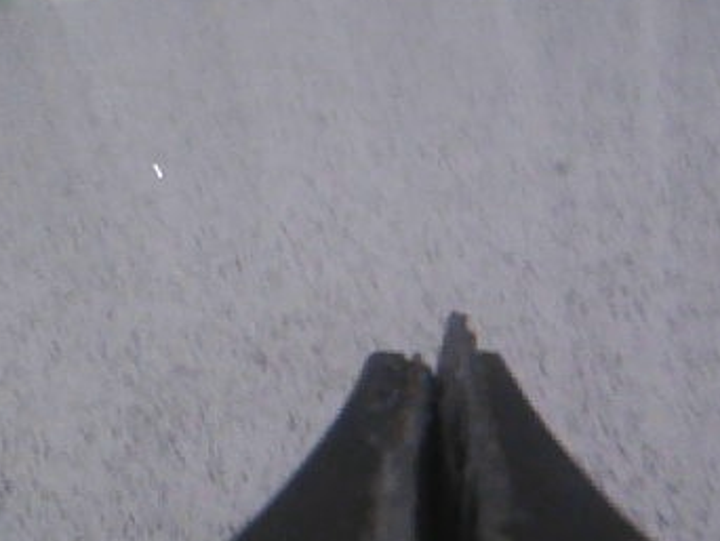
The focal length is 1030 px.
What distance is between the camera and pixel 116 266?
42.7 cm

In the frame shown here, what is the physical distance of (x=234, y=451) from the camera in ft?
1.073

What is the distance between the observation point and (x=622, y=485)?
0.944ft

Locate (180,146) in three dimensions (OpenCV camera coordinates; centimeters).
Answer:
(-8.7, -6.1, 50.9)

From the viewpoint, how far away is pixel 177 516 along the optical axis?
0.310m

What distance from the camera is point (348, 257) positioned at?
0.403m

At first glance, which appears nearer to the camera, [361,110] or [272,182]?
[272,182]

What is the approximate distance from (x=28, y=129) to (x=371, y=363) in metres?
0.478

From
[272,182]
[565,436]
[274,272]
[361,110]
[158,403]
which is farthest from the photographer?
[361,110]

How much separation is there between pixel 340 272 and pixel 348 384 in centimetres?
6.4

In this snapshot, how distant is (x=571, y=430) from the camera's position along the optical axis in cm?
30.7

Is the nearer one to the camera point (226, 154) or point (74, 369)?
point (74, 369)

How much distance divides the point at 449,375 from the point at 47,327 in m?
0.309

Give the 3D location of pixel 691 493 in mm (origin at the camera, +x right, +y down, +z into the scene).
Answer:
(90, 60, 280)

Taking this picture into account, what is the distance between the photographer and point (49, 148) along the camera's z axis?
0.531 metres

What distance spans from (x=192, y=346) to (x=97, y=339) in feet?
0.124

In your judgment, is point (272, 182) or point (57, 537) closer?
point (57, 537)

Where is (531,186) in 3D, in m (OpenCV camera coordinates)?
(0.071, -0.035, 0.425)

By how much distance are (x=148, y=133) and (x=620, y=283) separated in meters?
0.270

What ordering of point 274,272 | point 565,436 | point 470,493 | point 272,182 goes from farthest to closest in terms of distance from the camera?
point 272,182
point 274,272
point 565,436
point 470,493

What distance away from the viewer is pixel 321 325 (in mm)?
371

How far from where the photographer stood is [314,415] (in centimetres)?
33.4

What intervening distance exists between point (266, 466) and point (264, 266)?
0.108 m
